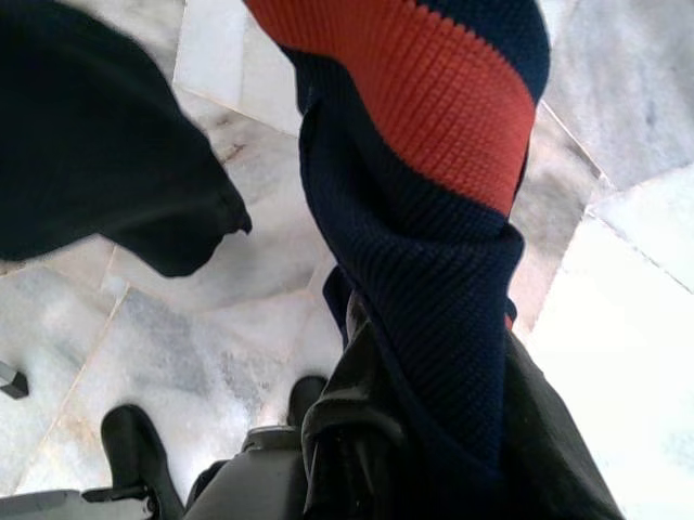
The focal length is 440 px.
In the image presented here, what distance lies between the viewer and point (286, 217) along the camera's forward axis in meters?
0.651

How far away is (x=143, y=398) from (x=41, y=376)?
156 mm

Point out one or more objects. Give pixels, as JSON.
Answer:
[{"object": "orange band", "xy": [434, 163]}]

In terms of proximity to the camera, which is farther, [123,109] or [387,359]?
[123,109]

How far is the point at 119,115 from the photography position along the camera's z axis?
16.4 centimetres

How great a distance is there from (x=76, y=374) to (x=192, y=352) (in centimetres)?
17.2

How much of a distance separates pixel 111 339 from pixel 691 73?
960 mm

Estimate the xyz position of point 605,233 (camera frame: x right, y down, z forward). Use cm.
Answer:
(37.6, -3.1, 63.5)

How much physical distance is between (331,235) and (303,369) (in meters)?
0.577

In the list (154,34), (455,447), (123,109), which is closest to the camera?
(455,447)

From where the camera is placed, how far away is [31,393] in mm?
622

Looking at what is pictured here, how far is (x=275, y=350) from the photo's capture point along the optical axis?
620 mm

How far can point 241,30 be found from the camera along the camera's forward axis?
2.335ft

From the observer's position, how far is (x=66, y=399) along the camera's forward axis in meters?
0.619

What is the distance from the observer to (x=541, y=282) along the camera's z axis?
24.74 inches

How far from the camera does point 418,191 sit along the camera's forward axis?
0.182 feet

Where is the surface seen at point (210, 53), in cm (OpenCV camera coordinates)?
(-22.6, -33.0, 70.9)

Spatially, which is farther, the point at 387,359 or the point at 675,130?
the point at 675,130
